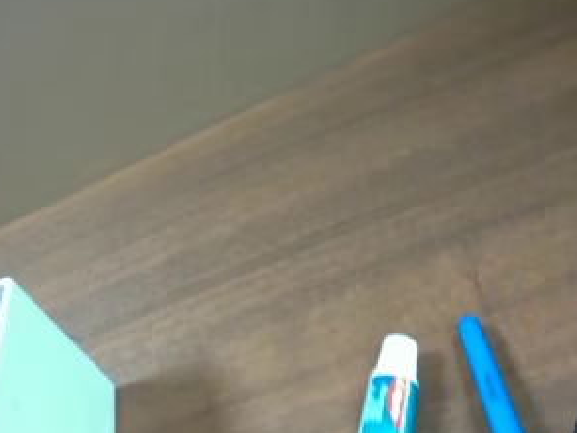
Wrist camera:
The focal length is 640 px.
Q: Camera-wise, pixel [428, 371] or pixel [199, 150], which is closer?
A: Pixel [428, 371], by the look of it.
Q: Camera-wise, pixel [430, 132] or pixel [576, 138], which is closer?
A: Pixel [576, 138], by the look of it.
Q: How far does the camera sit from pixel [331, 304]? A rough figure will do.
A: About 37 centimeters from the camera.
Q: From pixel [331, 304], how far is pixel [199, 150]? A rough figure will do.
A: I'd say 27 centimeters.
Q: What's the z-distance of pixel [386, 306] from the camera? A rough figure will do.
A: 35 centimeters or so.
Q: How far is pixel [247, 369] from me, looking through this camera? A rough figure will do.
A: Around 36 centimeters.
Q: How far is pixel [576, 138] to pixel [247, 369]? A rough figure will do.
A: ~24 centimeters
